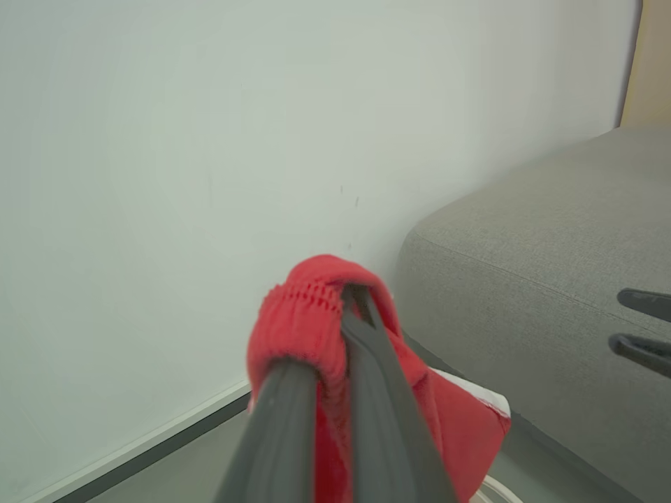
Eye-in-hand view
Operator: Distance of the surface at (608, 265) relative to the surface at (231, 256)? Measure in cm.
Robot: 55.6 centimetres.
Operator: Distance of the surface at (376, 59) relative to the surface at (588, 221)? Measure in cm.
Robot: 45.3 centimetres.
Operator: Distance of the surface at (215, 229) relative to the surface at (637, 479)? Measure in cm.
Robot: 67.2 centimetres.
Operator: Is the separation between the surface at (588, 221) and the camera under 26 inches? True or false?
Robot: True.
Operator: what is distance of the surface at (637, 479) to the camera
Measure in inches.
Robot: 15.0 inches.
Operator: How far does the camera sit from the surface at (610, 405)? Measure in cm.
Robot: 38.5 centimetres.
